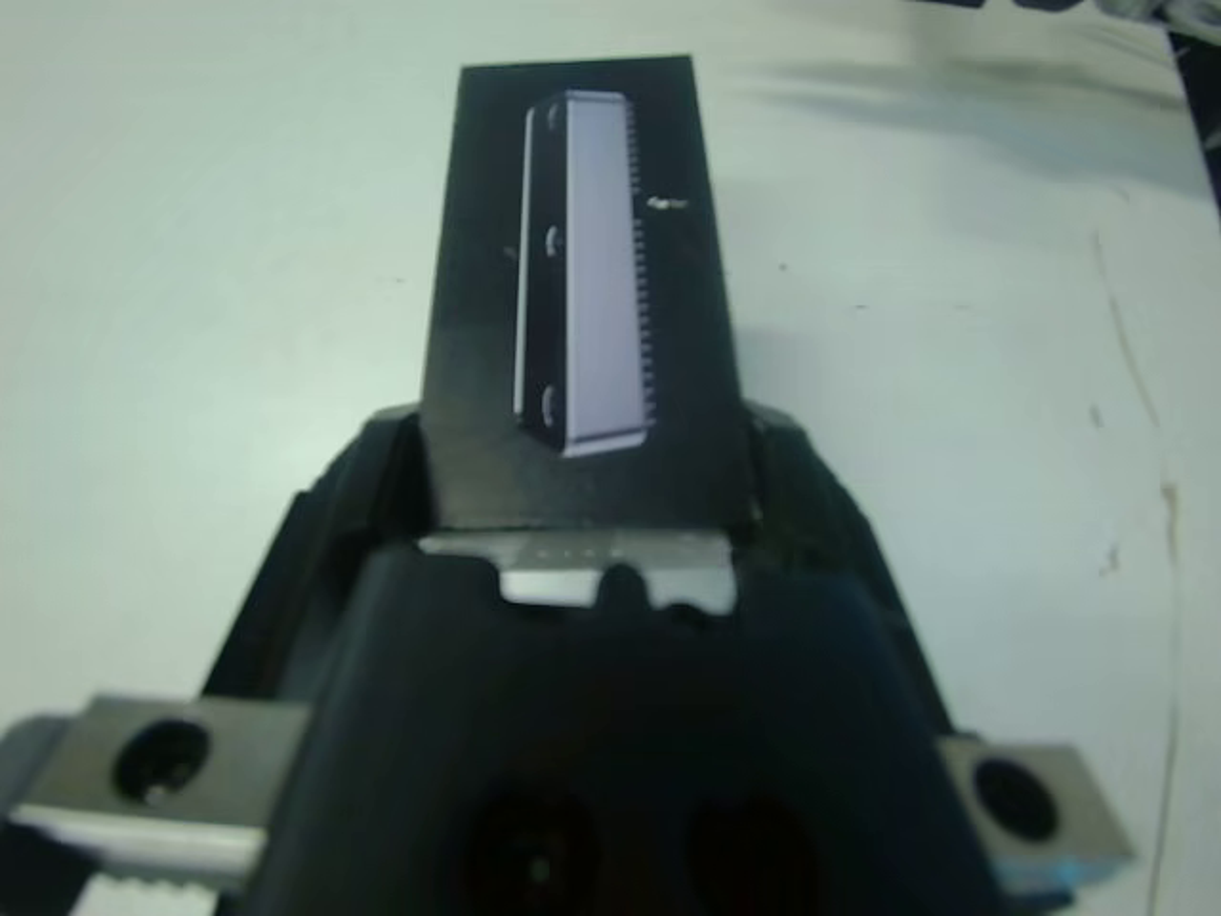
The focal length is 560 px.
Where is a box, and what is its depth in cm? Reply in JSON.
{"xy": [582, 405], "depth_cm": 9.7}
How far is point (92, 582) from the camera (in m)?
0.191
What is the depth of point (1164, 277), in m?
0.209
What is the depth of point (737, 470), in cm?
9.2
